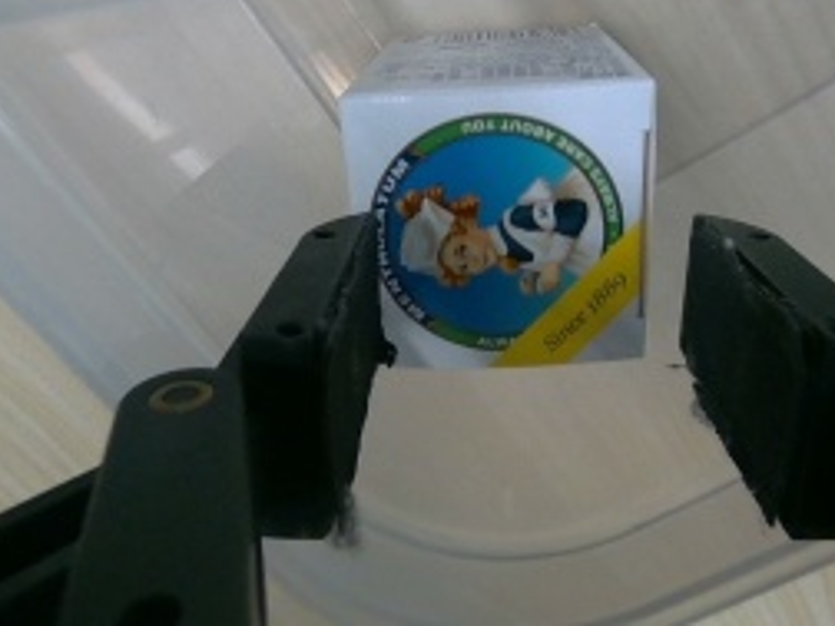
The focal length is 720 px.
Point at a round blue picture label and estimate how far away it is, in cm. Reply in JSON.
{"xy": [495, 203], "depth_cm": 9.1}
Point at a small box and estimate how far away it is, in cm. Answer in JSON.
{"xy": [495, 120], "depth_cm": 8.9}
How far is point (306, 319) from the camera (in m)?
0.074
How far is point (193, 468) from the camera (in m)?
0.058
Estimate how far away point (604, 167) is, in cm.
8.9
